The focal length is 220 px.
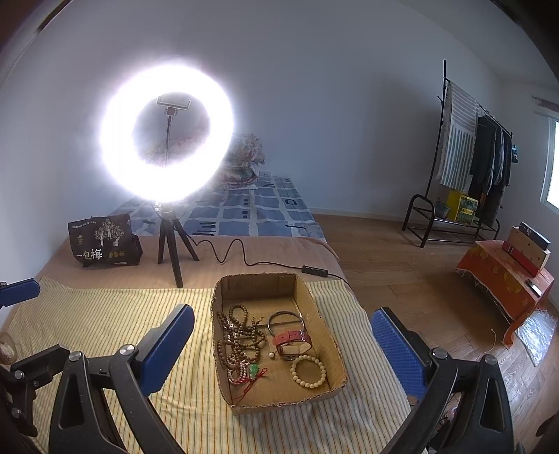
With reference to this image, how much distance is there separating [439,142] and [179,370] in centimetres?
212.1

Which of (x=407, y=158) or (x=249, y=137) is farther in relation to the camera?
(x=407, y=158)

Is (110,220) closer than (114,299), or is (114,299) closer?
(114,299)

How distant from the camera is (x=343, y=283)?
52.9 centimetres

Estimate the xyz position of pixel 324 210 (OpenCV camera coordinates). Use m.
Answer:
(0.394, -0.292, 1.898)

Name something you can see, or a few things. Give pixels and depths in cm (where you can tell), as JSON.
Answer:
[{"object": "red watch strap", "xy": [292, 337], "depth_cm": 31.0}, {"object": "shallow cardboard tray", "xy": [320, 323], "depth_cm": 34.8}, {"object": "black printed bag", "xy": [103, 241], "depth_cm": 44.5}, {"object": "thin dark bangle", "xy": [285, 320]}, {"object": "black tripod", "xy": [168, 140], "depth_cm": 36.0}, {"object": "cream bead bracelet", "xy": [308, 371]}]

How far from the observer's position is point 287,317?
41.1 centimetres

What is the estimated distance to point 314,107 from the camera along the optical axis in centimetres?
144.9

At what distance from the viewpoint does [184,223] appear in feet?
2.581

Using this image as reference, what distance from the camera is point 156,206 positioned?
16.76 inches

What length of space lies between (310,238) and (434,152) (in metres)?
1.949

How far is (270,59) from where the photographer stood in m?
1.230

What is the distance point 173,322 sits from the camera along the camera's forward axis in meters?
0.090

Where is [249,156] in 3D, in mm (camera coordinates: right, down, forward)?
(-171, -478, 1115)

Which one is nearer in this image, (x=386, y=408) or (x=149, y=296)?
(x=386, y=408)

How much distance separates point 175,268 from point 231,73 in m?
1.601

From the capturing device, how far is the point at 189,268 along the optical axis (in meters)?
0.534

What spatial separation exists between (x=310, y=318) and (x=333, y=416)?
19.1cm
